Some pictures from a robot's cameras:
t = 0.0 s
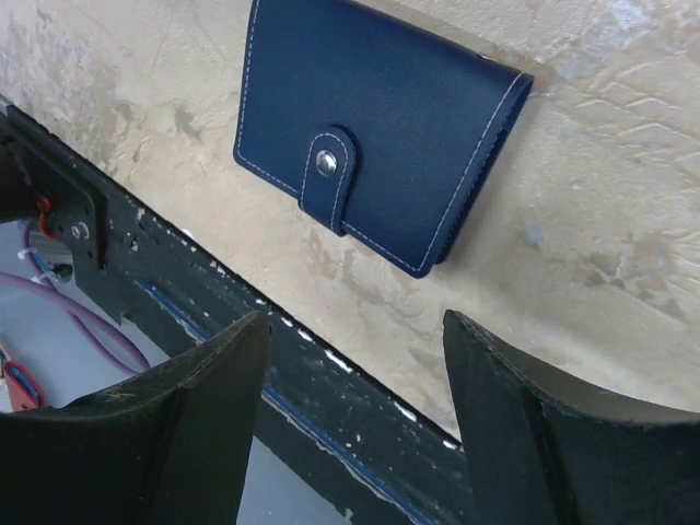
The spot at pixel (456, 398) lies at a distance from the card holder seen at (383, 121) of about 0.093 m.
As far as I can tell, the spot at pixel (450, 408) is 0.201 m from the camera.
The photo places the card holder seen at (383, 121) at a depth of 0.146 m.
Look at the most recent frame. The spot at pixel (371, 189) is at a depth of 0.158 m.
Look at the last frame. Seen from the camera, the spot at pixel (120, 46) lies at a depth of 0.235 m.
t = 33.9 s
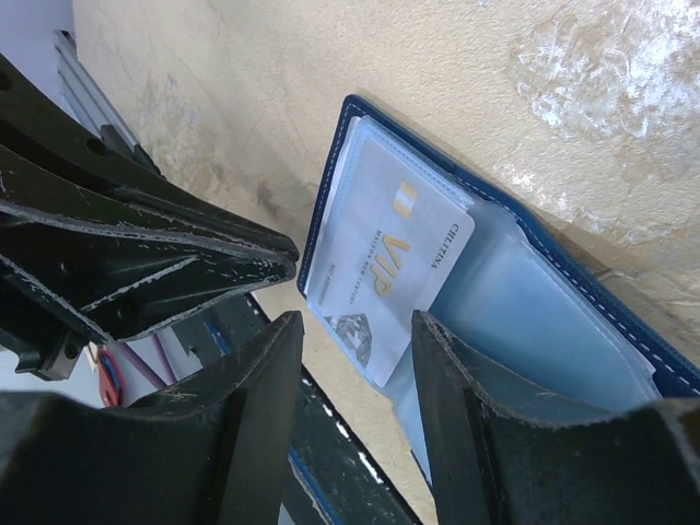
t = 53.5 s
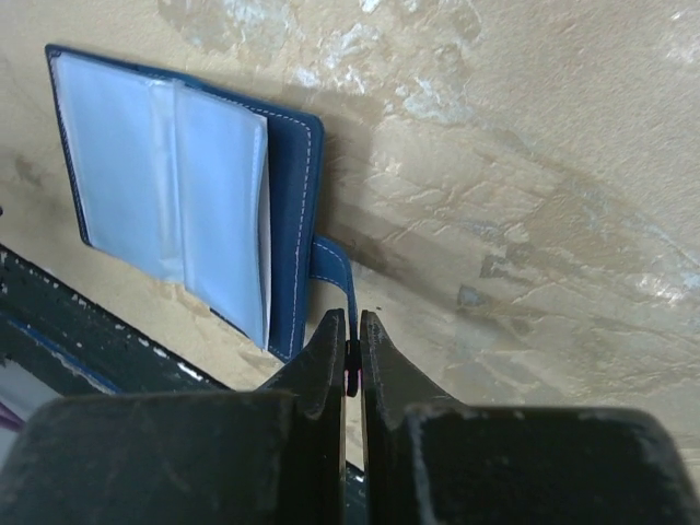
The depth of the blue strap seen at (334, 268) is 0.159 m.
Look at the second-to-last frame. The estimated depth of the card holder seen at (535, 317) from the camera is 0.115 m.
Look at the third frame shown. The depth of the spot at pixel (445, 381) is 0.179 m.
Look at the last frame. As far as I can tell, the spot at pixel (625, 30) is 0.110 m from the camera.
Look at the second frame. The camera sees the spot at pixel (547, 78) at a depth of 0.114 m.
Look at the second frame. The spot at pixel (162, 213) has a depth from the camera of 0.150 m.
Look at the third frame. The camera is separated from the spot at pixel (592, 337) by 0.146 m.
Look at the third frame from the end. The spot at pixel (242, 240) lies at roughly 0.239 m from the camera.
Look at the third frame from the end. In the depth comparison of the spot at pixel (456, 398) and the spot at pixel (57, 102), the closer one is the spot at pixel (456, 398).
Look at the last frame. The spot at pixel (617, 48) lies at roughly 0.112 m from the camera.
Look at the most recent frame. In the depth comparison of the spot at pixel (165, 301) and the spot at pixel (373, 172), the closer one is the spot at pixel (373, 172).
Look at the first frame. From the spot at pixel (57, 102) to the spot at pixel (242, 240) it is 0.184 m.
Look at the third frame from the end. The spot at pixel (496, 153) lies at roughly 0.137 m from the camera.
